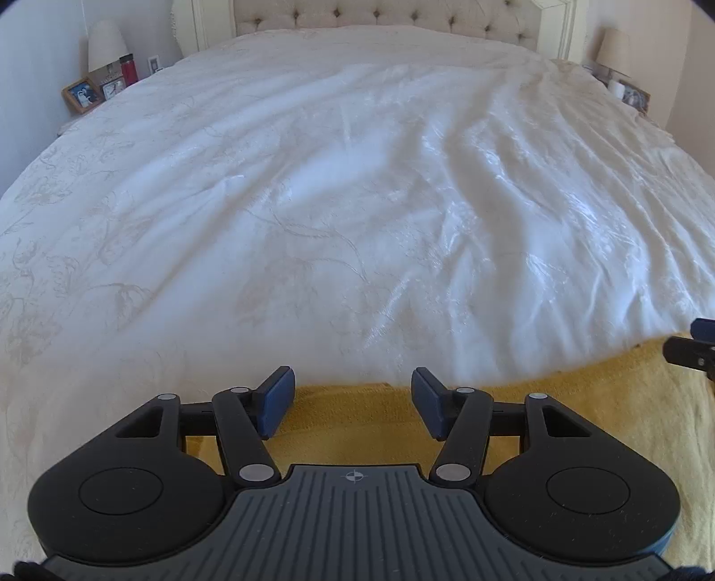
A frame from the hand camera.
I want the one farther from the camera, the mustard-yellow knitted sweater at 581,402 or the white embroidered bedspread at 357,201. Return JSON.
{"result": "white embroidered bedspread"}
What's the 3D distance the white embroidered bedspread at 357,201 to the mustard-yellow knitted sweater at 581,402 (mm)? Return JSON.
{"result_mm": 243}
Which is nearer to us in this shot, the spot at pixel 472,510 or the spot at pixel 289,363? Return JSON.
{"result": "spot at pixel 472,510"}
Please tell me the depth of the spot at pixel 470,467 as seen from the camera. Answer in mm. Return JSON.
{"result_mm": 62}
Estimate the distance between the camera and the spot at pixel 576,69. Answer in mm. Return JSON.
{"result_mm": 832}
How far from the camera would you say the spot at pixel 107,266 is (mm)? Return JSON.
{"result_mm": 237}
i need the depth for the spot at pixel 627,319
Answer in mm. Return JSON.
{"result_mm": 209}
Is the separation between the spot at pixel 298,273 and the camera under 600 mm? Return JSON.
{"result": true}
